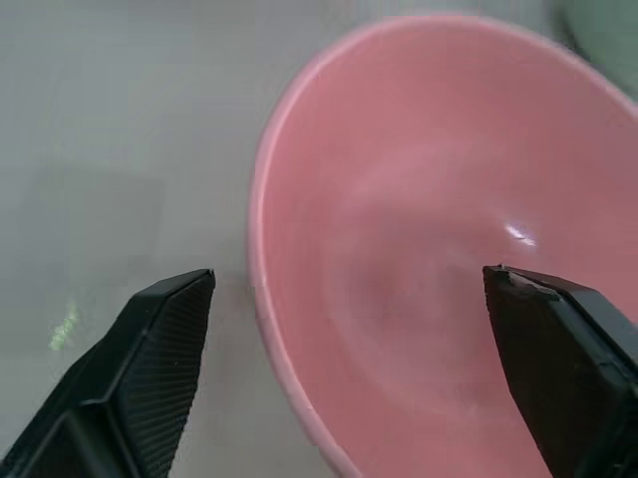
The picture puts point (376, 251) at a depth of 5.2 inches.
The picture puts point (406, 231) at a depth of 5.4 inches.
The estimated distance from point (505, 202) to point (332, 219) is 2.6 inches.
